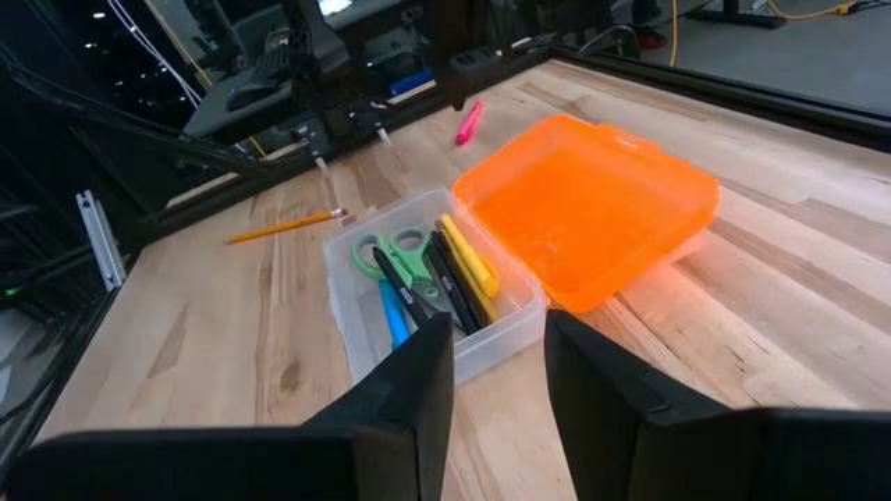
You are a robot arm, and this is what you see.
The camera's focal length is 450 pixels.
The vertical direction in the picture that takes the yellow pen at (x=487, y=280) to the lid at (x=589, y=203) is up.
For the lid at (x=589, y=203) to get to the scissors at (x=407, y=258), it must be dragged across the image to the left.
In the image, the sideways direction toward the blue pen at (x=397, y=324) for the gripper is left.
The vertical direction in the picture that takes the blue pen at (x=397, y=324) to the lid at (x=589, y=203) is up.
